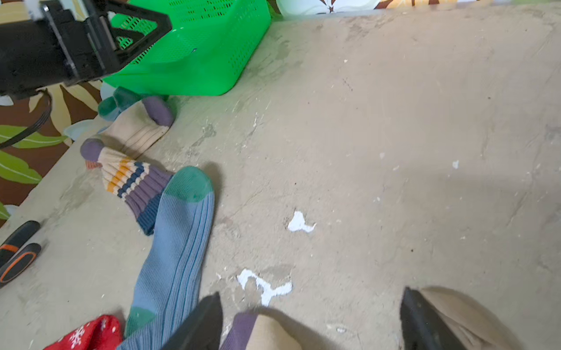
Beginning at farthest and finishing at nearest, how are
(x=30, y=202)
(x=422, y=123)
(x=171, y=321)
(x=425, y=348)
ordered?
(x=30, y=202)
(x=171, y=321)
(x=422, y=123)
(x=425, y=348)

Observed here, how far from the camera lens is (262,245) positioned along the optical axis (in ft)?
1.071

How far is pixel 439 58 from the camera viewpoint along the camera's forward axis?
0.332 m

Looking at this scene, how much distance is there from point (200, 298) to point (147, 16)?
0.896 feet

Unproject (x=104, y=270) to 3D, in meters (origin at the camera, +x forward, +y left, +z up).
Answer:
(0.419, 0.223, -0.110)

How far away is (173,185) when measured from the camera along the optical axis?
39.8 centimetres

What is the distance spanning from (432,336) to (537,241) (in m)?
0.211

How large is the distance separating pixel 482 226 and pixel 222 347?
247 millimetres

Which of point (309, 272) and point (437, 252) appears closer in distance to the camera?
point (437, 252)

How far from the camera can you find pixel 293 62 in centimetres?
45.4

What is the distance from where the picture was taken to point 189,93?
1.705ft

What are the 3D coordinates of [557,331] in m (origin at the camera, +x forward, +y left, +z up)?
(0.191, -0.182, -0.096)

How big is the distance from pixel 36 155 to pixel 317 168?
0.614m

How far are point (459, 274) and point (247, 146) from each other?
0.279 meters

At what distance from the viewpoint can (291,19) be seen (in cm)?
55.6

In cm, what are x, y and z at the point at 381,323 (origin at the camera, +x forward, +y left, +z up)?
(24.2, -8.1, -10.8)

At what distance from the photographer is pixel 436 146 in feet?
0.937

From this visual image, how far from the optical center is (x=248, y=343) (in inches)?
10.51

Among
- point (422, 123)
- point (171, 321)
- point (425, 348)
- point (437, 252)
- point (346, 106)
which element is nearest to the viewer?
point (425, 348)

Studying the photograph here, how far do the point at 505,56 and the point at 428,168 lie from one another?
155 mm

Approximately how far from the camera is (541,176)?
9.10 inches

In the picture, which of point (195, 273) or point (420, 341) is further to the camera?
point (195, 273)

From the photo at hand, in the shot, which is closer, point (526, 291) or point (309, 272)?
point (526, 291)
